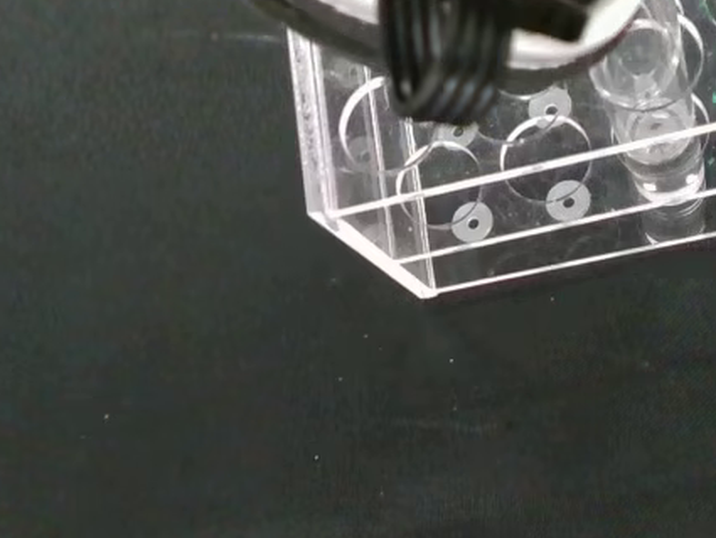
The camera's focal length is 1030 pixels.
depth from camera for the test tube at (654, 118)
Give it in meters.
0.243 m, roughly.
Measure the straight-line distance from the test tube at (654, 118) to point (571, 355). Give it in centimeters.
Roughly 6.0 cm.
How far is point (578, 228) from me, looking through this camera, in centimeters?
24.7 cm or so.
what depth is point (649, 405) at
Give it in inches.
I'd estimate 9.2 in.
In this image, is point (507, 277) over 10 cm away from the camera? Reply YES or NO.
YES
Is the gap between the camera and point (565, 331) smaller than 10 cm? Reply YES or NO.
NO
